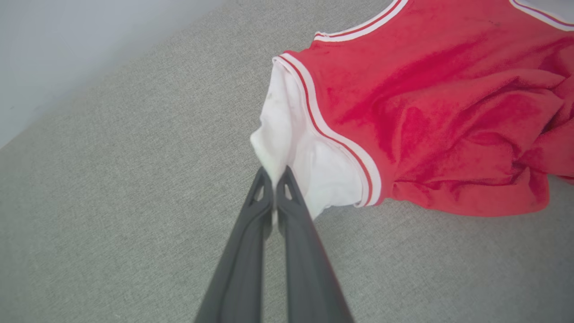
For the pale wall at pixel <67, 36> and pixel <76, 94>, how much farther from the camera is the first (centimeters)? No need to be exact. around 5 centimeters
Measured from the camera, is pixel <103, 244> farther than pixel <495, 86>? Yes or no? yes
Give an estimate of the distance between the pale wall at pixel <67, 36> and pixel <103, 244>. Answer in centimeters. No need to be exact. around 35 centimeters
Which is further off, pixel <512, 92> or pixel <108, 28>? pixel <108, 28>
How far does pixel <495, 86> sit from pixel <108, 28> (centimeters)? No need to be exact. around 54 centimeters
